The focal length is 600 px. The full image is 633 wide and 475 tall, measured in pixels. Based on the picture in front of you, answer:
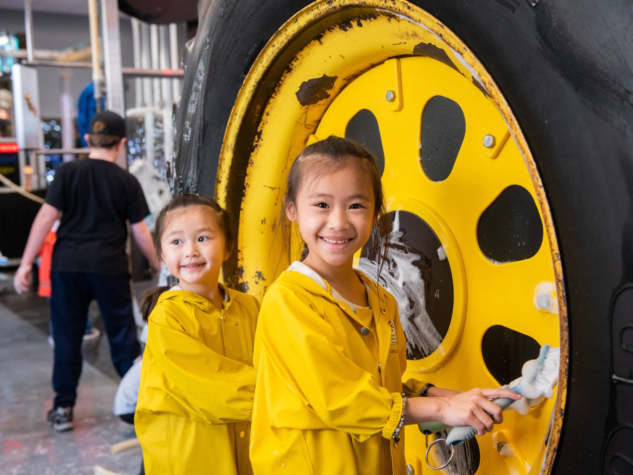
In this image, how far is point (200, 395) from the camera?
1.24 metres

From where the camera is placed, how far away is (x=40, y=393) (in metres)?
3.02

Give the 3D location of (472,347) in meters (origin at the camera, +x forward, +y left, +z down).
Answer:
(1.01, -0.26, 0.18)

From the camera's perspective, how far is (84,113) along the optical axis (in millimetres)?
4185

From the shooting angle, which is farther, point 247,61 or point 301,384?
point 247,61

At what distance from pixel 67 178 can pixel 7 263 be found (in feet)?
12.7

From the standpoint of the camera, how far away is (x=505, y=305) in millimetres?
932

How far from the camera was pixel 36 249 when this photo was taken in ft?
9.16

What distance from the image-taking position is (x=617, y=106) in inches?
22.6

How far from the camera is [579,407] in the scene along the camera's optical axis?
65cm

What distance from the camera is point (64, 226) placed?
8.94 feet

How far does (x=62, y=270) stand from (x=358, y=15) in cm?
211

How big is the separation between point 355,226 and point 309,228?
8 cm

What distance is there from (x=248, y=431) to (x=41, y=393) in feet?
6.89

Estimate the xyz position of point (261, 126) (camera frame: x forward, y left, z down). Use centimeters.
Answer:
(136, 12, -25)

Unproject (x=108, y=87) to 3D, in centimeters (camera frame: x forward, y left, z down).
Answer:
(316, 109, -79)

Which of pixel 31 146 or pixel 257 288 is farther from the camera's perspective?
pixel 31 146

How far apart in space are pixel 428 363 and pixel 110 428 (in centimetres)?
190

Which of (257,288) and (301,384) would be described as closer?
(301,384)

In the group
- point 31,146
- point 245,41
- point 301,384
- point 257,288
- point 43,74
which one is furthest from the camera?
point 43,74

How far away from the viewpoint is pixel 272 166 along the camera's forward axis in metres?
1.39

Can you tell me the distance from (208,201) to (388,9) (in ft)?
2.14

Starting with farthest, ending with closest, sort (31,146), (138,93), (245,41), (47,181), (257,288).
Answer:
(47,181) > (138,93) > (31,146) > (257,288) > (245,41)
